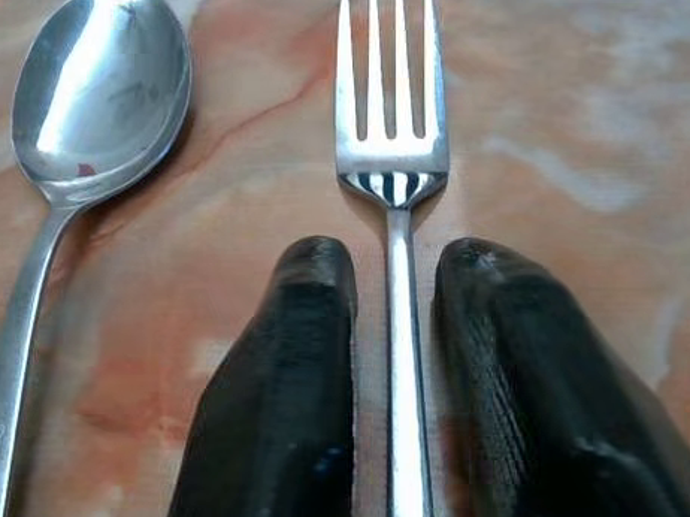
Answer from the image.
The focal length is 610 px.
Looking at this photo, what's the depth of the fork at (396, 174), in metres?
around 0.117 m

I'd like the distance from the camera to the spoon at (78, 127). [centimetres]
around 11.6 cm

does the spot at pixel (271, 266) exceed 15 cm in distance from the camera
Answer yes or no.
no

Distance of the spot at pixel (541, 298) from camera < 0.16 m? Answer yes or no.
yes

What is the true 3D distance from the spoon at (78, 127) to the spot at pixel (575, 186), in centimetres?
around 9.4 cm

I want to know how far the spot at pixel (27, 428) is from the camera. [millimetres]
around 92 mm

